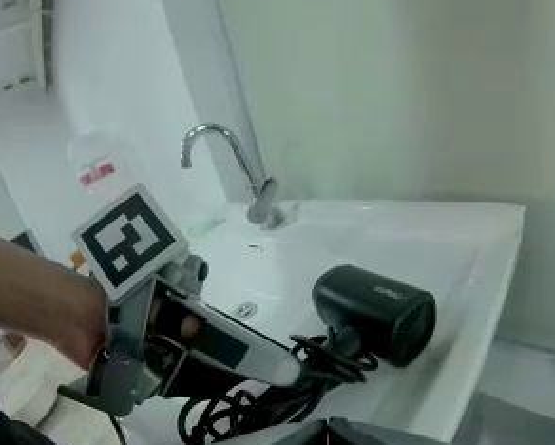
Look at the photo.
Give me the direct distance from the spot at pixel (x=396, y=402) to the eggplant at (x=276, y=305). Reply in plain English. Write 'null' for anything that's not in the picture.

null

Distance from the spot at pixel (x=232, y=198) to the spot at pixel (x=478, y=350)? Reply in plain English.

The spot at pixel (x=478, y=350) and the spot at pixel (x=232, y=198) are 77.6 centimetres apart.

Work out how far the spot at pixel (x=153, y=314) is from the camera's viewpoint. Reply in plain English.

Relative to the camera, the spot at pixel (x=153, y=314) sits at a depth of 19.5 centimetres.

